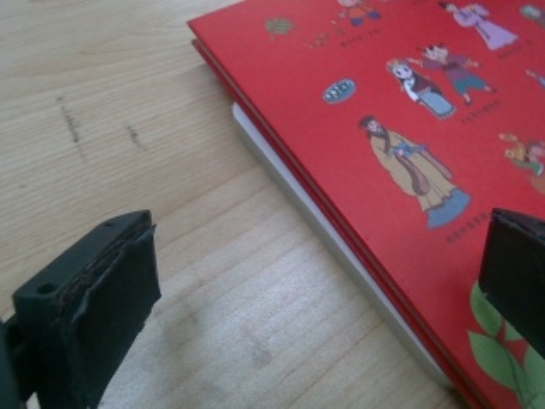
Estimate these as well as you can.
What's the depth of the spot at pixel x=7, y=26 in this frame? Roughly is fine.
0.19 m.
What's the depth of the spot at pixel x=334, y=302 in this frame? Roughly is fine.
0.12 m.
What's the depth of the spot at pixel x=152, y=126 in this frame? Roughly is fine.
0.16 m.
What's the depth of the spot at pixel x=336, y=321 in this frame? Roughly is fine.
0.12 m.
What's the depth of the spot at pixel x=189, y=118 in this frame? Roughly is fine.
0.16 m.
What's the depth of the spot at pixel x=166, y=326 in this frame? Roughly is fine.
0.12 m.
